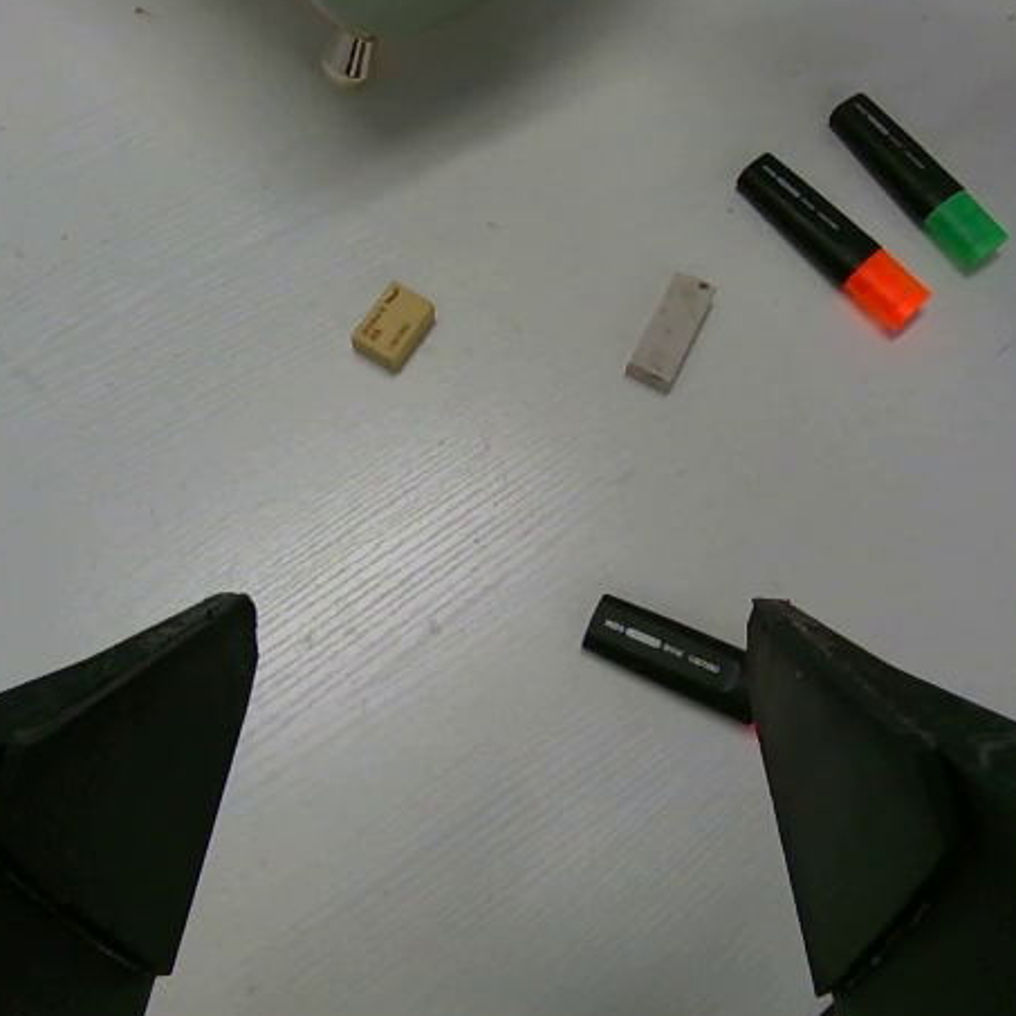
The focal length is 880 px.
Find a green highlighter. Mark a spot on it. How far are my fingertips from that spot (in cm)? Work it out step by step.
Where the fingertips would meet: at (496, 617), depth ~ 14.9 cm
Green highlighter: at (920, 185), depth ~ 42.6 cm
Ahead = object depth - fingertip depth = 42.6 - 14.9 = 27.7 cm
Right of the fingertips ~ 19.7 cm
Down from the fingertips ~ -17.9 cm
Straight-line distance = sqrt(ahead**2 + right**2 + down**2) = sqrt(27.7**2 + 19.7**2 + (-17.9)**2) = 38.4 cm
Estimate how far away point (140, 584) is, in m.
0.342
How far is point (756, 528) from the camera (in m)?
0.379
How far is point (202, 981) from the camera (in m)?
0.306
